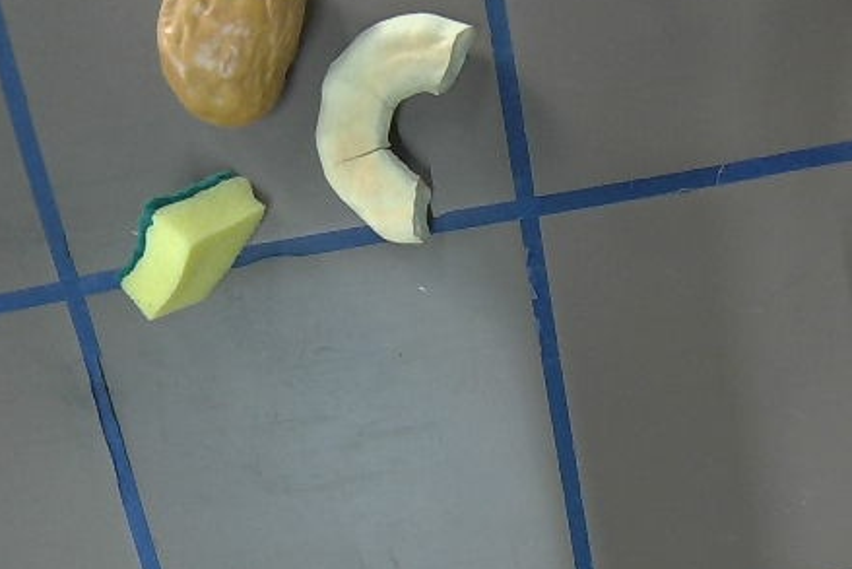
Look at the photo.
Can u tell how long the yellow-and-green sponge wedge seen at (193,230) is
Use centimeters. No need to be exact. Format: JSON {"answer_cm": 8}
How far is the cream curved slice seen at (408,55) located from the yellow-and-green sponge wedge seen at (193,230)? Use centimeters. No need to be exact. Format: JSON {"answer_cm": 13}
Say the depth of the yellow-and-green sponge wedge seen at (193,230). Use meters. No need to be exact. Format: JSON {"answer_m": 0.41}
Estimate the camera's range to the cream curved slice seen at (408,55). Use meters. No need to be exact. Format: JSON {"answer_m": 0.41}
